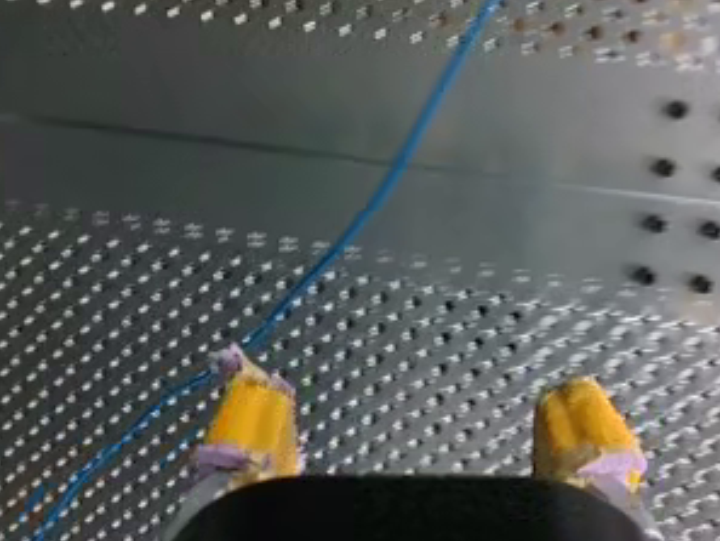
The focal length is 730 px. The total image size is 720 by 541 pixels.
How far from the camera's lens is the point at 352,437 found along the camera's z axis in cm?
46.0

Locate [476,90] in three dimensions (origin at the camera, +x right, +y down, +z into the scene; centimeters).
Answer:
(6.3, -9.8, 39.6)

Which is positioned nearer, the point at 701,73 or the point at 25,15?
the point at 701,73

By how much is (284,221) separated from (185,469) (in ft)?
0.607

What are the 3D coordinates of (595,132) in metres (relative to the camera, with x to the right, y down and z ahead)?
(0.126, -0.074, 0.387)

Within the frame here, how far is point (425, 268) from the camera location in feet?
1.393

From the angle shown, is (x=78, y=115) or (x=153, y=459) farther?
(x=153, y=459)

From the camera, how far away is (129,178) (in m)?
0.453

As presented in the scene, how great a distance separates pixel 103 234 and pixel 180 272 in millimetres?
54

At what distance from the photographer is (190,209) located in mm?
449

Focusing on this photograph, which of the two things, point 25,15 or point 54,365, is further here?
point 54,365

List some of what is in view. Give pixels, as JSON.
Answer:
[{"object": "blue cable", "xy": [374, 209]}]

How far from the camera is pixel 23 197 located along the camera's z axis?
0.472 meters

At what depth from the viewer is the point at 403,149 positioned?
41.2 centimetres

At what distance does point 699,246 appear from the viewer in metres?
0.387

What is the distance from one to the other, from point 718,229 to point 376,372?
210mm

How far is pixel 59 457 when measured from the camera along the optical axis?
512 mm

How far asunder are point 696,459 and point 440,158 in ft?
0.754
